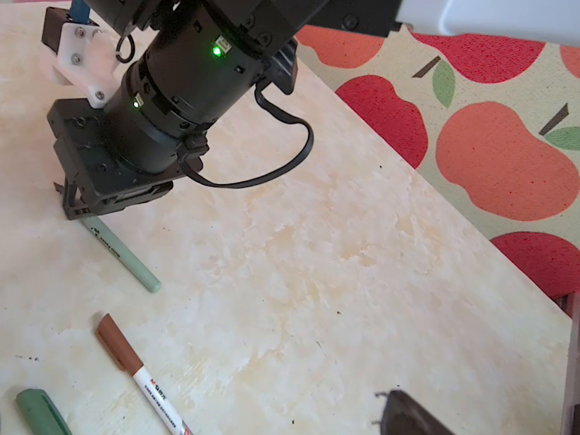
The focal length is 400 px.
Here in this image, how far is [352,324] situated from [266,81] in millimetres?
278

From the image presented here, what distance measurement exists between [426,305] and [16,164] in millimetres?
444

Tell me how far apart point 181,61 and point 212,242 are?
20.6 cm

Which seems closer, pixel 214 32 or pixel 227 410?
pixel 214 32

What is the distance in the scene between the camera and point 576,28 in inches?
6.85

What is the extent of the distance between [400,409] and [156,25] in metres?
0.18

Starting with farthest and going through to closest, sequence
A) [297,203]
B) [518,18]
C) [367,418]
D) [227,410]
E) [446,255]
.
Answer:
1. [446,255]
2. [297,203]
3. [367,418]
4. [227,410]
5. [518,18]

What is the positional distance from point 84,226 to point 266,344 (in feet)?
0.58

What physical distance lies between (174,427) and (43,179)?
21.0 cm

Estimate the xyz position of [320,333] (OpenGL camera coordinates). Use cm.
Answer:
(2.2, -9.7, -38.7)

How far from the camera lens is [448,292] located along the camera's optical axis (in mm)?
536

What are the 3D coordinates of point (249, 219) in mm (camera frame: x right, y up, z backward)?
(-45, -2, -415)

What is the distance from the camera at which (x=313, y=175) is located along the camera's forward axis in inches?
20.54

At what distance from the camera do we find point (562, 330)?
2.060 ft

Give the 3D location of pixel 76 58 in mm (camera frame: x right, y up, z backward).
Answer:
(-150, 106, -248)

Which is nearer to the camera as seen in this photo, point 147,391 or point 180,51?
point 180,51

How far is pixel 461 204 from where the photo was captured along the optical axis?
741 millimetres

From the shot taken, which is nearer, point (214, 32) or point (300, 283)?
point (214, 32)

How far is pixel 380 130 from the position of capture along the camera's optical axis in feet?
2.48

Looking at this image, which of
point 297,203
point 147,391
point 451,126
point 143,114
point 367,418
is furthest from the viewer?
point 451,126

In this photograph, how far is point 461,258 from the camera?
599 millimetres

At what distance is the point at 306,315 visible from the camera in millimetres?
390

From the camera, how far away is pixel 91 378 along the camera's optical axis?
0.25 metres
